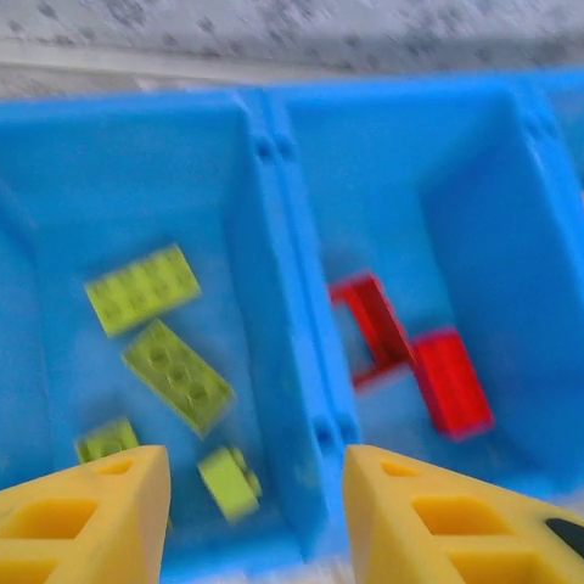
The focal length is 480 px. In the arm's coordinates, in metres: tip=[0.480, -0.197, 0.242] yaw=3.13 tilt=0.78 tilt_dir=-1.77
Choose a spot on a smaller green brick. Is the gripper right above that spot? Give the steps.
Smaller green brick: pixel (114, 437)
Spot straight below the gripper: (197, 455)
Error right in the picture ≈ -0.048 m
Error up in the picture ≈ 0.009 m
Picture right, in the arm's axes = (cos(yaw), sin(yaw)) = (cos(3.13), sin(3.13)) = (-1.000, 0.012)
Picture up, in the arm's axes = (-sin(yaw), cos(yaw)) = (-0.012, -1.000)
Move = error right · picture right + error up · picture up = -0.048 · (-1.000, 0.012) + 0.009 · (-0.012, -1.000) = (0.048, -0.010) m
Target = tip + move = (0.480, -0.197) + (0.048, -0.010) = (0.528, -0.207) m
Length of the move = √(0.048² + (-0.010)²) = 0.049 m
Lined up (within 0.02 m)? 0.049 ≥ 0.02, so no
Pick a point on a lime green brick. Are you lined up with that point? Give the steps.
Lime green brick: pixel (158, 282)
Spot straight below the gripper: (197, 455)
Error right in the picture ≈ -0.028 m
Error up in the picture ≈ 0.103 m
Picture right, in the arm's axes = (cos(yaw), sin(yaw)) = (cos(3.13), sin(3.13)) = (-1.000, 0.012)
Picture up, in the arm's axes = (-sin(yaw), cos(yaw)) = (-0.012, -1.000)
Move = error right · picture right + error up · picture up = -0.028 · (-1.000, 0.012) + 0.103 · (-0.012, -1.000) = (0.027, -0.103) m
Target = tip + move = (0.480, -0.197) + (0.027, -0.103) = (0.507, -0.300) m
Length of the move = √(0.027² + (-0.103)²) = 0.106 m
Lined up (within 0.02 m)? 0.106 ≥ 0.02, so no
